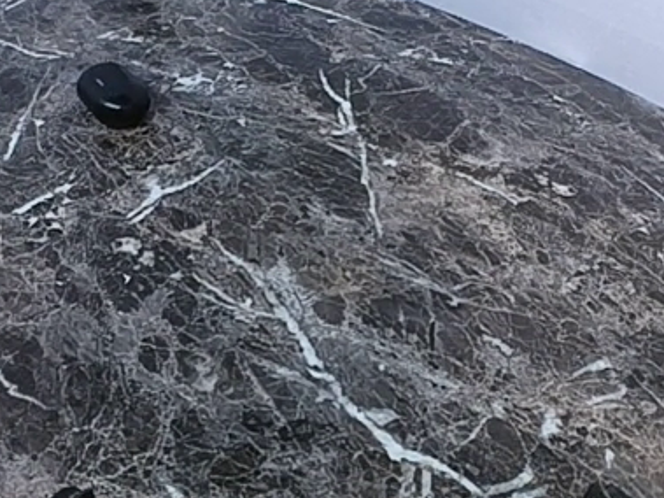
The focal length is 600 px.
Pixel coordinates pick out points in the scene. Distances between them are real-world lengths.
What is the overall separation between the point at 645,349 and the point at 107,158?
323 millimetres

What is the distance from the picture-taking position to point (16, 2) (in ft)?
1.665

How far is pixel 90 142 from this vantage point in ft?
1.173

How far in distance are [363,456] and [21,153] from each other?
281 millimetres

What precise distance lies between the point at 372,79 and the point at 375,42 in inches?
2.39

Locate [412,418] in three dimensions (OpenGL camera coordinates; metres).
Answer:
(0.034, -0.071, -0.246)

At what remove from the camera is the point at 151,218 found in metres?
0.316

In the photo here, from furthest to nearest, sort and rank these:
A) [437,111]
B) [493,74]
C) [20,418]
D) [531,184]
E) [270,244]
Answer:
[493,74] > [437,111] > [531,184] > [270,244] > [20,418]

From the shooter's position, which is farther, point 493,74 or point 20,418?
point 493,74

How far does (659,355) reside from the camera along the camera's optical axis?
271mm

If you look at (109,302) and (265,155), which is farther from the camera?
(265,155)

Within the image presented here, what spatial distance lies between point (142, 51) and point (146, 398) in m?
0.301

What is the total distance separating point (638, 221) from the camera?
33.8cm

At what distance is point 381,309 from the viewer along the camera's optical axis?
284 millimetres

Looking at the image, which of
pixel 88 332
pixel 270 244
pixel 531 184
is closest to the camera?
pixel 88 332

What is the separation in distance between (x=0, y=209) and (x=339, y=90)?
0.239 m

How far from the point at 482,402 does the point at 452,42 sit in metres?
0.328

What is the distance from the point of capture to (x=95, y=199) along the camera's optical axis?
0.324m

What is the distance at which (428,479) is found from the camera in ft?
0.742

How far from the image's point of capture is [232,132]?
0.371m

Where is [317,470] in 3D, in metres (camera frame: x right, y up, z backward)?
(-0.006, -0.088, -0.227)

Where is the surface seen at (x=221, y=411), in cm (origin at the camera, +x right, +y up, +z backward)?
(-4.6, -6.8, -24.2)
